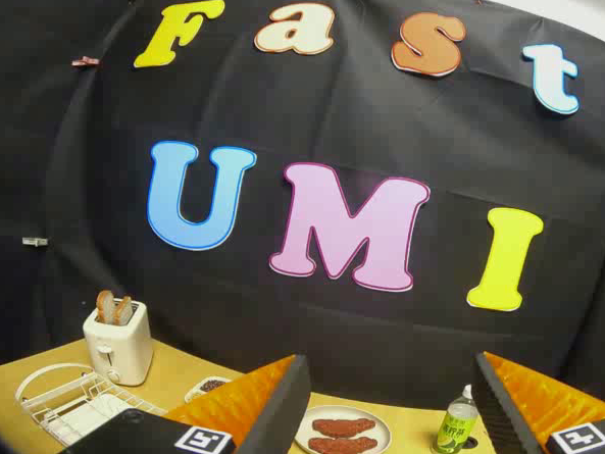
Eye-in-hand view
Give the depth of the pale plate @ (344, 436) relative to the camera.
Estimated at 53.0 centimeters.

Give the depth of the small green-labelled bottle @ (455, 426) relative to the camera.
Estimated at 43.9 centimeters.

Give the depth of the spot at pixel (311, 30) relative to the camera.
Estimated at 79.8 centimeters.

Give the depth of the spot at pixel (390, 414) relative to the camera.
Estimated at 62.7 centimeters.

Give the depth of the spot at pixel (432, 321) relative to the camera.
Estimated at 76.3 centimeters.

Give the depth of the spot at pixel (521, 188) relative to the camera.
Estimated at 71.6 centimeters.

